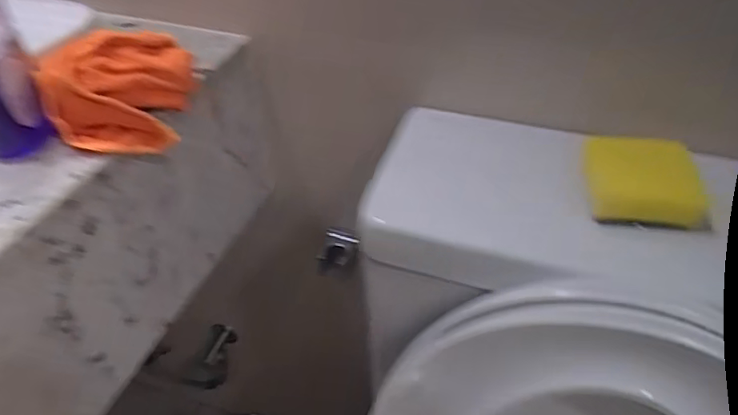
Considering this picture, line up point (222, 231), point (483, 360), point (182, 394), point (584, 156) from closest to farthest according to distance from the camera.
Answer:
1. point (483, 360)
2. point (584, 156)
3. point (222, 231)
4. point (182, 394)

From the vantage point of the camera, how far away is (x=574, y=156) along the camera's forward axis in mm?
459

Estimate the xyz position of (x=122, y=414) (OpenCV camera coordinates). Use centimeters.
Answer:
(-52.4, 43.9, 118.7)

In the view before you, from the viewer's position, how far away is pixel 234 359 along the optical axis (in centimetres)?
104.9

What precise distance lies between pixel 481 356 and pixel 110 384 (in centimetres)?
30.9

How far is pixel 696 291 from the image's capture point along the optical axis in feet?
1.217

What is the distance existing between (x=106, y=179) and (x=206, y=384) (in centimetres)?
71.8

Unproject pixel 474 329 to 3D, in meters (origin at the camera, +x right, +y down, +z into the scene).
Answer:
(0.075, 0.087, 0.400)

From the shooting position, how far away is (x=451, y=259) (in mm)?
419

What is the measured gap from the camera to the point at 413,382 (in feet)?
1.418

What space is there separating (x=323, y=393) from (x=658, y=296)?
823 millimetres

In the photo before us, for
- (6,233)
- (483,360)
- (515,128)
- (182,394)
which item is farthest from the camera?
(182,394)

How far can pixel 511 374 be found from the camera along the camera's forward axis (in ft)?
1.295

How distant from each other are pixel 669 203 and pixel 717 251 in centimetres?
4.5

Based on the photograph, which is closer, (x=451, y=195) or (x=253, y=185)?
(x=451, y=195)

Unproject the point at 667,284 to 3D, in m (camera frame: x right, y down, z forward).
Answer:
(0.203, 0.052, 0.379)

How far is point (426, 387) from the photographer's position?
1.410 feet

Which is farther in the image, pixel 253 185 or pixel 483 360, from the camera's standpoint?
pixel 253 185

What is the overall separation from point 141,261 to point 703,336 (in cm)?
42.4

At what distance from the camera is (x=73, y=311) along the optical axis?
41.1 centimetres

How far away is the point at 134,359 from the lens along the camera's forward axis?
490mm

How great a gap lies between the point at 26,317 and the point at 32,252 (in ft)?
0.148

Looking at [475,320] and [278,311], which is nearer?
[475,320]
